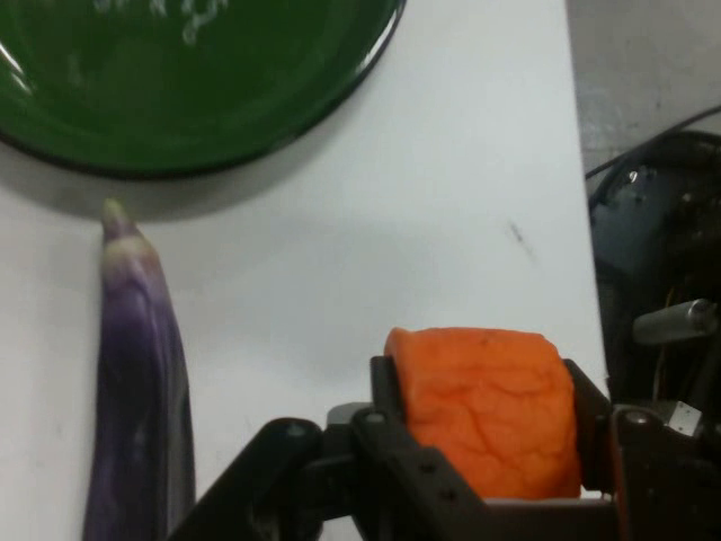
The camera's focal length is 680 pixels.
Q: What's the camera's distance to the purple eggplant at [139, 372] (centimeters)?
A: roughly 26.1cm
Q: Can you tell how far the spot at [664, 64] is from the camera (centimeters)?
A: roughly 126.2cm
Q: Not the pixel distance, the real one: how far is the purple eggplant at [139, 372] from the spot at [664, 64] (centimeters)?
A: roughly 125.8cm
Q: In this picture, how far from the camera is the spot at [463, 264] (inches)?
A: roughly 11.9in
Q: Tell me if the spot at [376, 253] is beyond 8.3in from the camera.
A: yep
